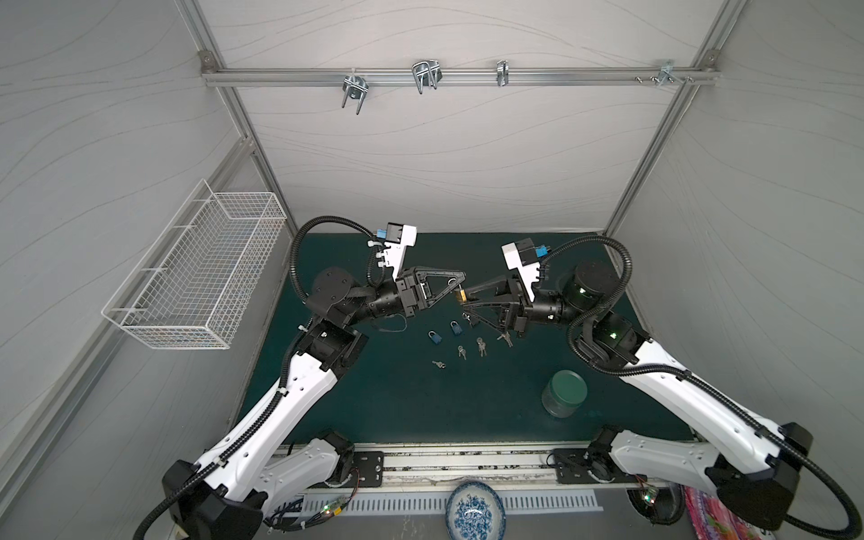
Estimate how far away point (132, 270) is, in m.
0.566
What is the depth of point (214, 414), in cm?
81.0
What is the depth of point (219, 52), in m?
0.798
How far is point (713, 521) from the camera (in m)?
0.677
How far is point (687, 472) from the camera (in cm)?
50.8
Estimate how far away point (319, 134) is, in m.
0.984
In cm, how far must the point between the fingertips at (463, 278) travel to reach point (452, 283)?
2.0
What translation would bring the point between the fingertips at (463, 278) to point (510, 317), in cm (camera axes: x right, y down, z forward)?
7.1, 5.7, -3.3
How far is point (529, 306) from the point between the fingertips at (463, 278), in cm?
11.3
